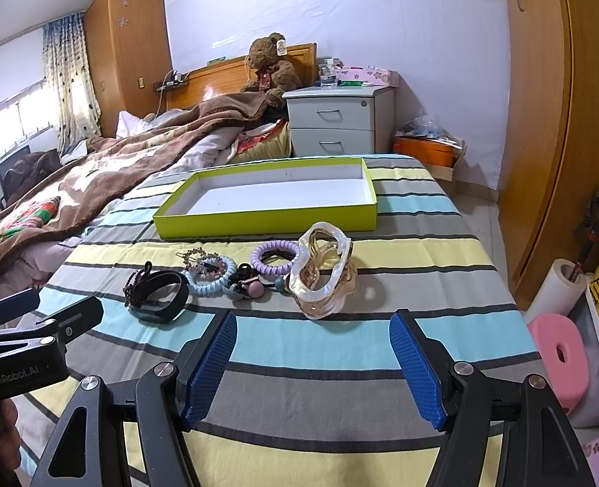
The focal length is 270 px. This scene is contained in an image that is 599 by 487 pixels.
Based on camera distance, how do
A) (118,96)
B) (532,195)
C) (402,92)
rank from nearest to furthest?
(532,195)
(402,92)
(118,96)

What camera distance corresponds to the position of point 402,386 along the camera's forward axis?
152 millimetres

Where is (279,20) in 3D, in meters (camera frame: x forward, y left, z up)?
(1.290, 0.146, 1.390)

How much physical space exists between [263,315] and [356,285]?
82mm

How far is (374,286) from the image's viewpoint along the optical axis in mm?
228

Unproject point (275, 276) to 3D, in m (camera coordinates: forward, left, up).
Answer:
(0.255, 0.023, -0.031)

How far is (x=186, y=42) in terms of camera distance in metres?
1.688

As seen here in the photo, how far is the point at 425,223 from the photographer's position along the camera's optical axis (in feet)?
0.961

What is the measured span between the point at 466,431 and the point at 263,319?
183 mm

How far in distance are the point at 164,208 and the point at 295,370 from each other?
28.5cm

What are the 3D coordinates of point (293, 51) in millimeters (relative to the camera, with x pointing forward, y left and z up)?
(1275, 44, 1083)

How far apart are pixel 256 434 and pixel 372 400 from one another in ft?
0.248

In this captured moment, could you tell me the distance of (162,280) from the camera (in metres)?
0.248

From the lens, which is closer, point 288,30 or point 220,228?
point 220,228

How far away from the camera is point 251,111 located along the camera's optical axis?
1.188 metres

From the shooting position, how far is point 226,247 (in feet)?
0.991

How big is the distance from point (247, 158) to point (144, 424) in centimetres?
108.0

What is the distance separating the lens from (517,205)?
2.493 ft

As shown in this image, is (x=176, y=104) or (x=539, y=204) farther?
(x=176, y=104)

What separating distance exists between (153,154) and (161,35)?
1.702 m

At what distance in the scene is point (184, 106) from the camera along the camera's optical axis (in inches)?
75.55

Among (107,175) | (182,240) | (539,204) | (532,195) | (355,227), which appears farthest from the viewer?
(107,175)

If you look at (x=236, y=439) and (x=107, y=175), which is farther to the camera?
(x=107, y=175)
